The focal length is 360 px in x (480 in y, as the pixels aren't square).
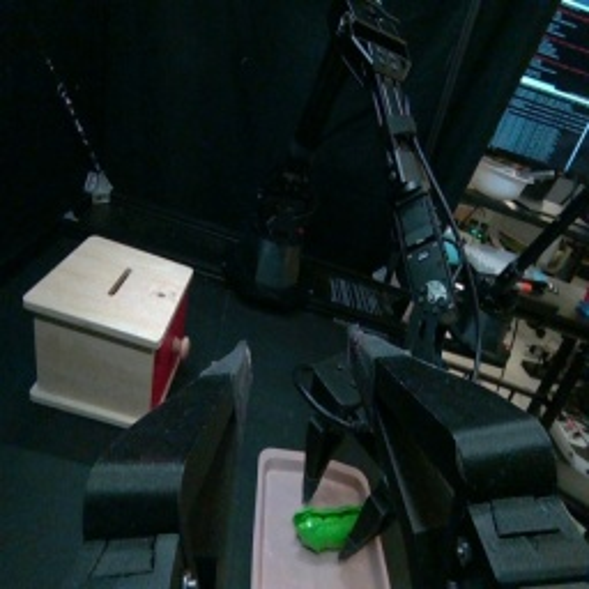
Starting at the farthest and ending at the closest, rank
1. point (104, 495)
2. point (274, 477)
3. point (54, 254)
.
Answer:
point (54, 254) > point (274, 477) > point (104, 495)

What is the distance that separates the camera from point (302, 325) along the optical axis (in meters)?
0.72

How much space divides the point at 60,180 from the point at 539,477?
2.707ft

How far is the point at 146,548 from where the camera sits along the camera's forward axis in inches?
2.69

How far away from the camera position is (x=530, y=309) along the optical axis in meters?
1.09

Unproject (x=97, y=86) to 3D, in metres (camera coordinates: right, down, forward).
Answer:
(-0.426, -0.343, 0.772)

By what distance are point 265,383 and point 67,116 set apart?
54.4 cm

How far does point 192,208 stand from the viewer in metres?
0.89

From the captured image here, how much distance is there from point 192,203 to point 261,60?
11.68 inches

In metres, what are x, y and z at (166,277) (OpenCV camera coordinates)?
(-0.177, -0.021, 0.497)

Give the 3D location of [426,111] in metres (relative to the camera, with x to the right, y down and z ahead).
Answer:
(0.322, -0.342, 0.879)

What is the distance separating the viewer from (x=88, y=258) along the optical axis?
47.0 cm

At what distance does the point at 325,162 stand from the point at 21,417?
689 millimetres

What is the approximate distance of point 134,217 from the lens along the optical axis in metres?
0.81

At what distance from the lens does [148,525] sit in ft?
0.23

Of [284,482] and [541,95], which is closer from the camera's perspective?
[284,482]

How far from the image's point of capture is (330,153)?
0.85 metres

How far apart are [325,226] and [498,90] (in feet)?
1.62

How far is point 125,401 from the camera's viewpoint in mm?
440

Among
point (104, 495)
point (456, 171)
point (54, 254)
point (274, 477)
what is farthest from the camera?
point (456, 171)

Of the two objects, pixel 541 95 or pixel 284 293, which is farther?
pixel 541 95

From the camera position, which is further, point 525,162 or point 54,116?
point 525,162

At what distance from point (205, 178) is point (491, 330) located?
0.72 metres
